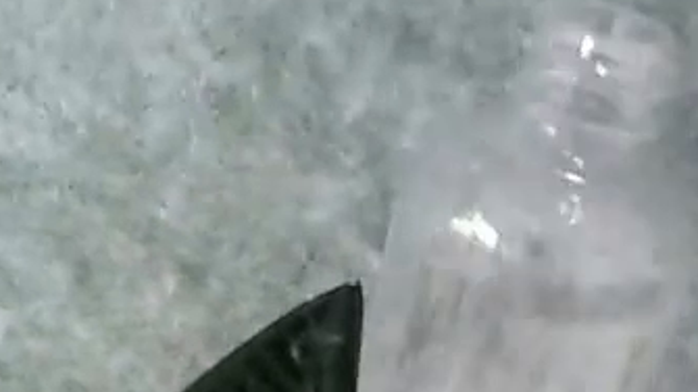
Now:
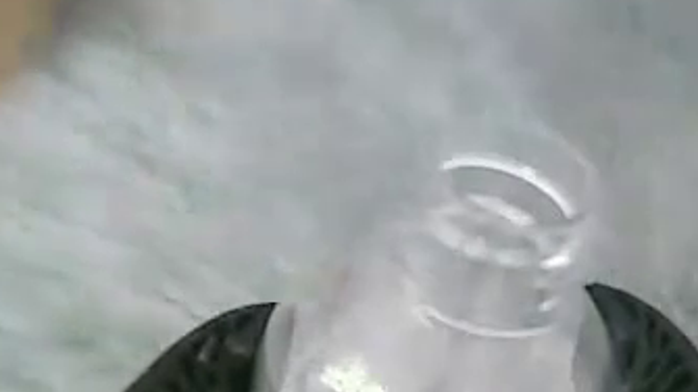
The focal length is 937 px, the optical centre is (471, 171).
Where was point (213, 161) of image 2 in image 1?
out of view
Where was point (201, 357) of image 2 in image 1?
on the gripper
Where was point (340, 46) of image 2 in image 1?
out of view
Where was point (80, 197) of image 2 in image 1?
out of view
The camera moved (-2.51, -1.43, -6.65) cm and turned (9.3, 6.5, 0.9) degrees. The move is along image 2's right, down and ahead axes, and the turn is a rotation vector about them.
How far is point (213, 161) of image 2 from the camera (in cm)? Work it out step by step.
In image 1: out of view, so can't triangulate
Estimated depth ≈ 20.4 cm
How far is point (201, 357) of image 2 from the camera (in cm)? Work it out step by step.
In image 1: it moves with the camera, so can't triangulate
Estimated depth ≈ 11.5 cm
